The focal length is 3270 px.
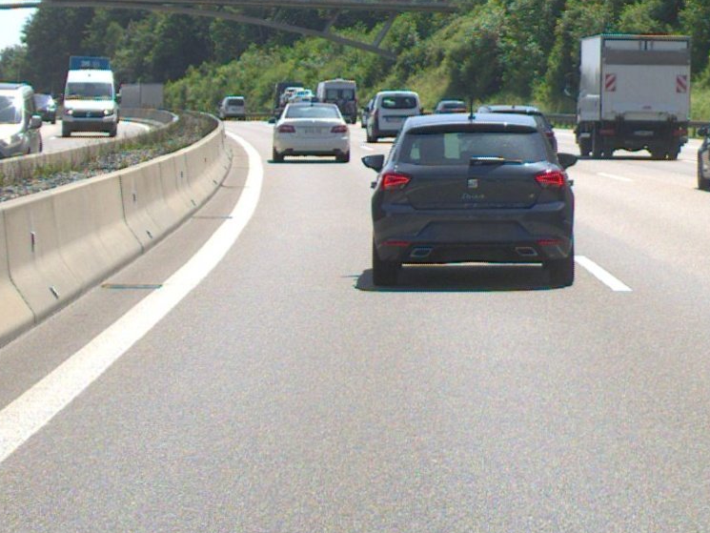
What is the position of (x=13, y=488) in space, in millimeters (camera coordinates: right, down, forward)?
(-1361, 879, 13135)

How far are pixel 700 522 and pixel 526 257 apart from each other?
13.6 metres

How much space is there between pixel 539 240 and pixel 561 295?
727 mm

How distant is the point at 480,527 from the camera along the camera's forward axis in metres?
12.0

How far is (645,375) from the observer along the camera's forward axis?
18433mm

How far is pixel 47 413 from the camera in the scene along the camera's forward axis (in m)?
16.2

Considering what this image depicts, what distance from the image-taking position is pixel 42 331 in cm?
2144

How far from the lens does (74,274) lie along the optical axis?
24.3 m

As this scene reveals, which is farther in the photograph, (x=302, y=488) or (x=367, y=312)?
(x=367, y=312)

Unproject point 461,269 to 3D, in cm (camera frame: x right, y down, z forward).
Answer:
(85, 2, 2589)

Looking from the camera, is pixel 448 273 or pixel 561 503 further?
pixel 448 273

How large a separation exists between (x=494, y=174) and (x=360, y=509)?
1325cm

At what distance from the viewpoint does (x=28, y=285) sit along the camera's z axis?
2176 cm

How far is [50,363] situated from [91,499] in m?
6.39

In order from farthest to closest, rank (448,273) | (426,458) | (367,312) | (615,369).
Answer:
(448,273), (367,312), (615,369), (426,458)

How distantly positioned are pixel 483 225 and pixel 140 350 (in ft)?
19.2

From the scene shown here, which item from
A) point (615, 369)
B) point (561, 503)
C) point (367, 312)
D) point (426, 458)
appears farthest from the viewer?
point (367, 312)

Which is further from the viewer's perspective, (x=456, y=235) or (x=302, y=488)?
(x=456, y=235)

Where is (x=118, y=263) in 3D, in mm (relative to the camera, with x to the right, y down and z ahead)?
(-1972, -28, 27347)

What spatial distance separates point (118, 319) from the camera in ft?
75.4

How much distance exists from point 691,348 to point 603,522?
8.34 metres

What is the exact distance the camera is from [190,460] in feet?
46.3

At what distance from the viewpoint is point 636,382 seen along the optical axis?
1797 centimetres
